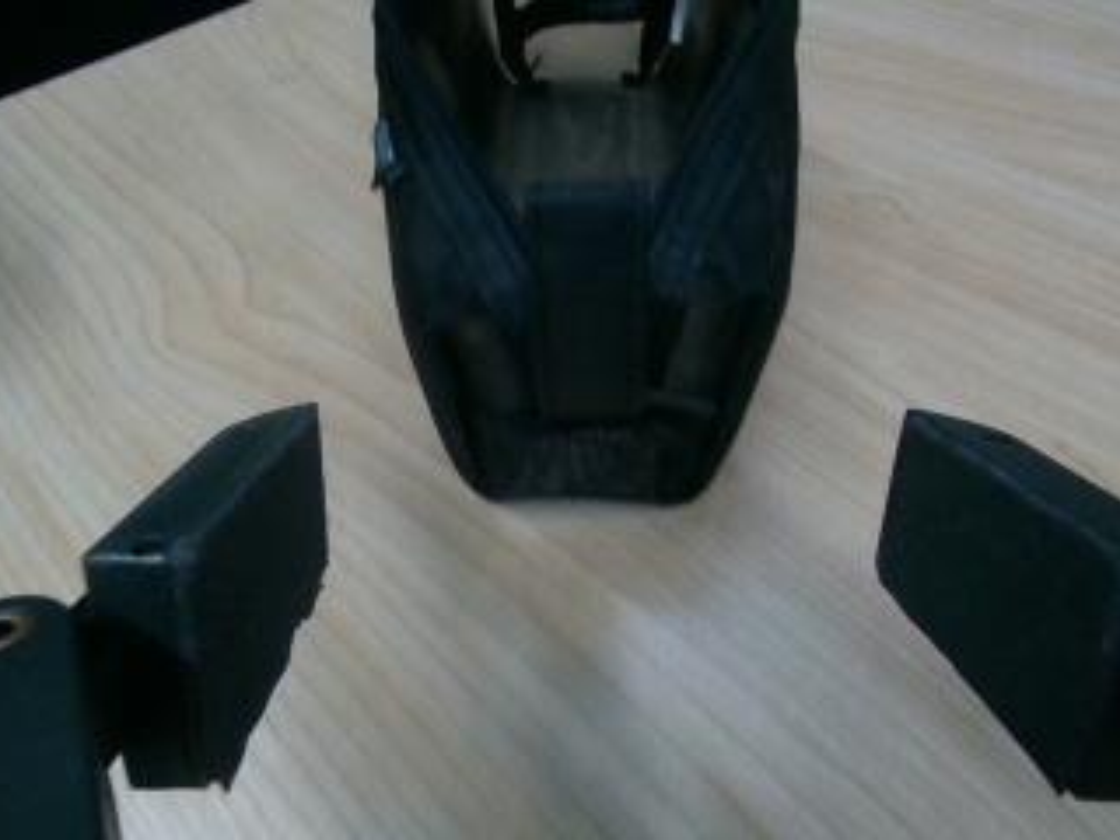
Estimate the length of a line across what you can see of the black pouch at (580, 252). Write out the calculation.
Physical size: about 7.0 cm
Edges: (393, 252), (789, 252)
Apparent size = 789 - 393 = 396 px
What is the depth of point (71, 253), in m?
0.250
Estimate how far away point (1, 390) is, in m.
0.211
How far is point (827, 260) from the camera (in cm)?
22.4
